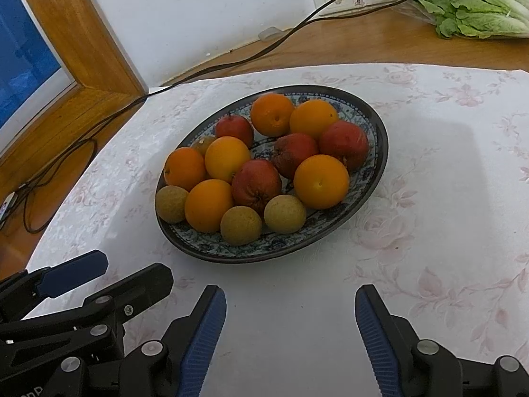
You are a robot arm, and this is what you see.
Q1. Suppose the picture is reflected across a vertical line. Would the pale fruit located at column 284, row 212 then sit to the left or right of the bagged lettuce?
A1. right

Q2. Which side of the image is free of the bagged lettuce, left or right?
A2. left

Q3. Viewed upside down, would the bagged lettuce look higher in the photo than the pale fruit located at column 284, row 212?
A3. no

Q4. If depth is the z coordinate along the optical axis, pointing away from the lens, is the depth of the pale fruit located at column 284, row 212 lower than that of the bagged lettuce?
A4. yes

